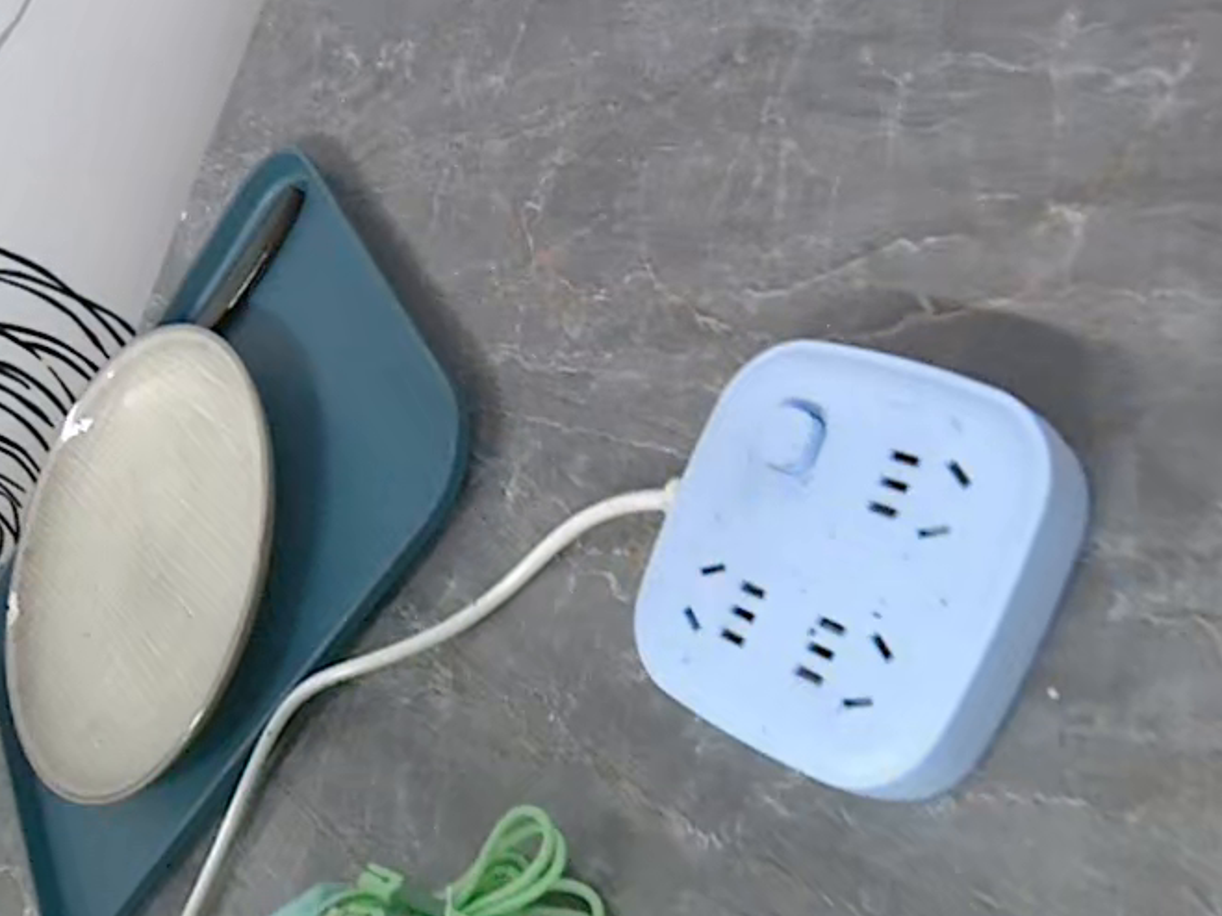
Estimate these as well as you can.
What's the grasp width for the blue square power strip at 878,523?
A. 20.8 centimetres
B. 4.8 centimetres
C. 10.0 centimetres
C
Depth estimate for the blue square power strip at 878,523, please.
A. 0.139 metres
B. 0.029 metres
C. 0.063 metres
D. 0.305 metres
D
